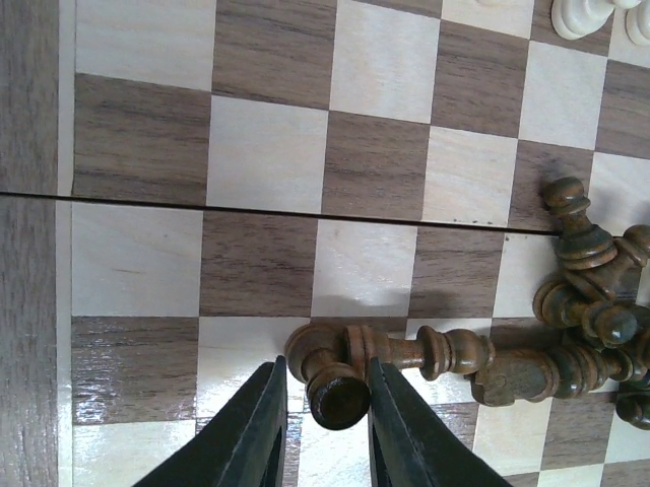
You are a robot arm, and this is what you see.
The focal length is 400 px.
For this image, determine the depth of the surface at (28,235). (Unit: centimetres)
around 9.4cm
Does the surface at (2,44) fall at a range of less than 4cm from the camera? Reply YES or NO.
NO
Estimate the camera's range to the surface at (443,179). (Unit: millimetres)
around 119mm
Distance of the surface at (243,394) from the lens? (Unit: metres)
around 0.072m
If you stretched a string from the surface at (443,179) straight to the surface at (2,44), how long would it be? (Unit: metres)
around 0.114m
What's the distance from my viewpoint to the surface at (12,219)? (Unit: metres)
around 0.093m
